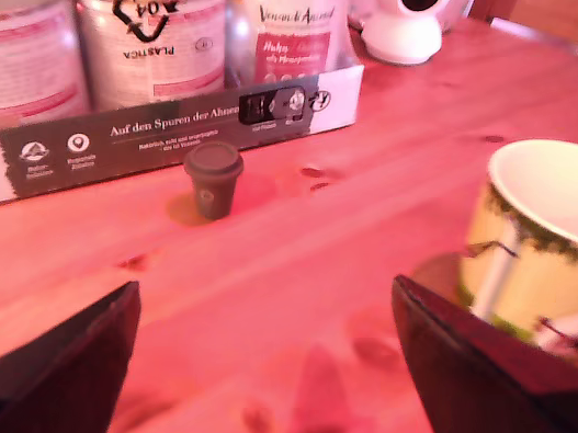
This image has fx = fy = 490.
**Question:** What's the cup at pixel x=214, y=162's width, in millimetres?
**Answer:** 29 millimetres

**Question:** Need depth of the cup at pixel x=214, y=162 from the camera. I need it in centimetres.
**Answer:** 29 centimetres

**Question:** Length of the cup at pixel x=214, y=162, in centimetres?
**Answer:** 5 centimetres

